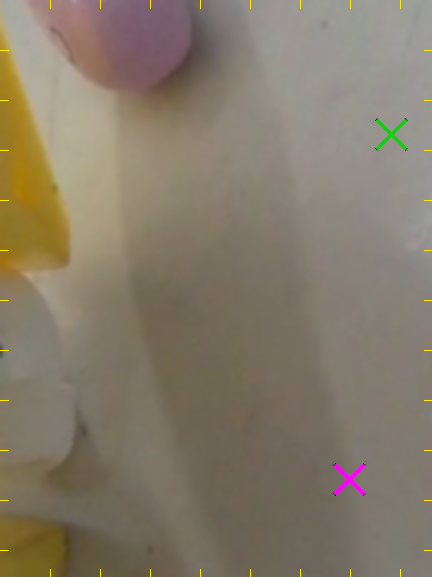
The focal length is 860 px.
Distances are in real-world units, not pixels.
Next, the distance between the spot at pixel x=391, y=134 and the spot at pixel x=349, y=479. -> Around 0.033 meters, point to point.
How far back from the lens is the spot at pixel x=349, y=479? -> It's roughly 0.074 meters from the lens.
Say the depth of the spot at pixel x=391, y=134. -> 0.082 meters, roughly.
